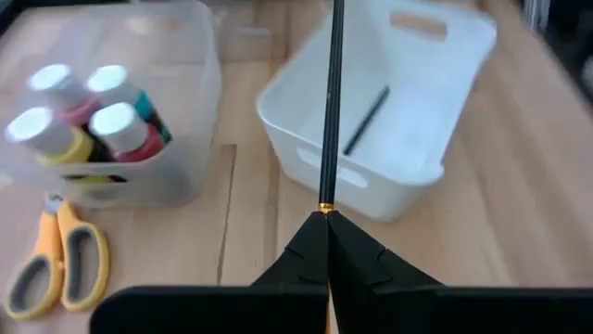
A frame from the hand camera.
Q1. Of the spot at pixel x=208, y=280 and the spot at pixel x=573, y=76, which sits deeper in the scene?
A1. Farther: the spot at pixel x=573, y=76

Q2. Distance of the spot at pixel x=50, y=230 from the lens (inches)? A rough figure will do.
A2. About 10 inches from the camera.

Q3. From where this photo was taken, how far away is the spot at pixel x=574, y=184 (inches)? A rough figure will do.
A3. It's 11 inches away.

